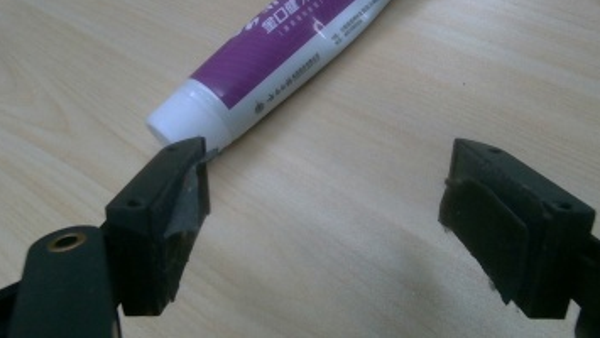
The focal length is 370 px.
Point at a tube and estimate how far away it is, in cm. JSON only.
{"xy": [310, 22], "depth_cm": 15.4}
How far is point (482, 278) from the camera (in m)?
0.118
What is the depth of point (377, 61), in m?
0.170
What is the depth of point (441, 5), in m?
0.187
